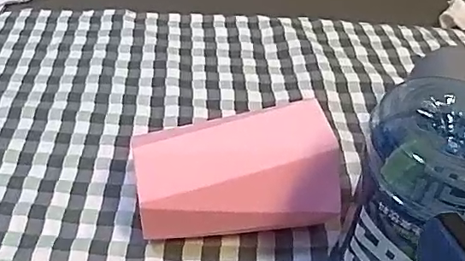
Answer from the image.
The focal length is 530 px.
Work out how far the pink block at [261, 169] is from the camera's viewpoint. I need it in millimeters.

Approximately 235 millimeters.

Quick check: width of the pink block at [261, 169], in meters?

Looks like 0.057 meters.

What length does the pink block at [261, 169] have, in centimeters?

Looks like 9.4 centimeters.

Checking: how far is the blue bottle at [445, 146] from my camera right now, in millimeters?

It's 172 millimeters away.

